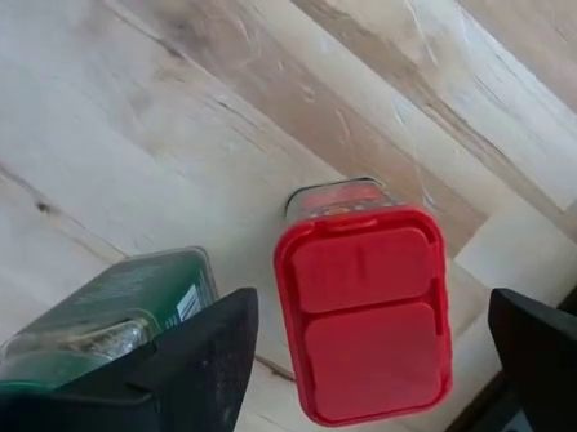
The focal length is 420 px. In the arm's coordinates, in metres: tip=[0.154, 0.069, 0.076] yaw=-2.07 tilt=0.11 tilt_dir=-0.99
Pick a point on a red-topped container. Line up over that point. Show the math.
Red-topped container: pixel (362, 310)
Spot straight below the gripper: (374, 294)
Gap right in the image: about -0.004 m
Gap up in the image: about -0.005 m
Image right, in the arm's axes = (cos(yaw), sin(yaw)) = (cos(-2.07), sin(-2.07)) = (-0.479, -0.878)
Image up, in the arm's axes = (-sin(yaw), cos(yaw)) = (0.878, -0.479)
Move = gap right * image right + gap up * image up = -0.004 * (-0.479, -0.878) + (-0.005) * (0.878, -0.479) = (-0.002, 0.006) m
Target = tip + move = (0.154, 0.069) + (-0.002, 0.006) = (0.152, 0.075) m
Length of the move = sqrt((-0.002)^2 + 0.006^2) = 0.006 m
Already lined up (within 0.02 m)? 0.006 < 0.02, so yes
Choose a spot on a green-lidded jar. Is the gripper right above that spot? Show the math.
Green-lidded jar: pixel (111, 316)
Spot straight below the gripper: (374, 294)
Gap right in the image: about -0.076 m
Gap up in the image: about -0.009 m
Image right, in the arm's axes = (cos(yaw), sin(yaw)) = (cos(-2.07), sin(-2.07)) = (-0.479, -0.878)
Image up, in the arm's axes = (-sin(yaw), cos(yaw)) = (0.878, -0.479)
Move = gap right * image right + gap up * image up = -0.076 * (-0.479, -0.878) + (-0.009) * (0.878, -0.479) = (0.029, 0.071) m
Target = tip + move = (0.154, 0.069) + (0.029, 0.071) = (0.183, 0.140) m
Length of the move = sqrt(0.029^2 + 0.071^2) = 0.077 m
Lined up (within 0.02 m)? 0.077 >= 0.02, so no
